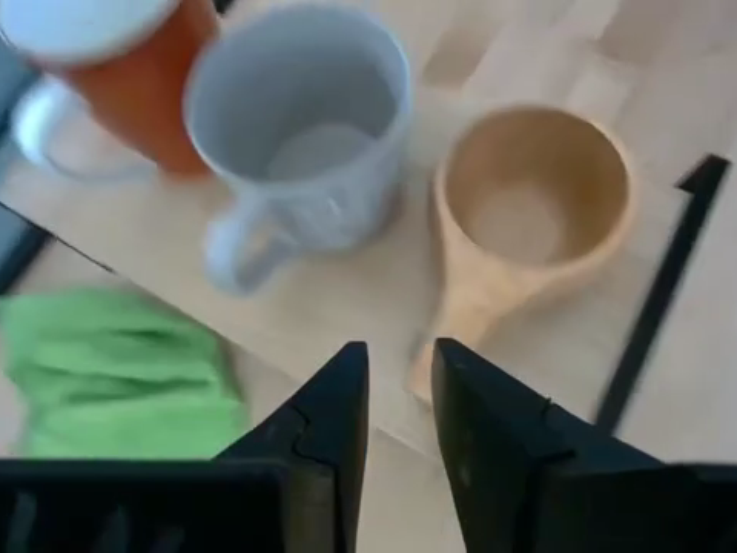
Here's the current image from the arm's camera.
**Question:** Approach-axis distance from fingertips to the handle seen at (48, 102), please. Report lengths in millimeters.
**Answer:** About 144 mm.

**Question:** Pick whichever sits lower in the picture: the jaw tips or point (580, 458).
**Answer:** Point (580, 458).

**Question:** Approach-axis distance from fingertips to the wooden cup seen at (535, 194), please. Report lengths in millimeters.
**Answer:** About 181 mm.

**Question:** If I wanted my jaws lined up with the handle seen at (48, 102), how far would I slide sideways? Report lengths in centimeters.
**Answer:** 14.7 cm left.

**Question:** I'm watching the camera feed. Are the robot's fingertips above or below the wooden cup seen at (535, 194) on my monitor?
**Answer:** Below.

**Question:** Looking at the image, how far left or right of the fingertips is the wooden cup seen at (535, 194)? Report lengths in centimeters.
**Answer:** 9.6 cm right.

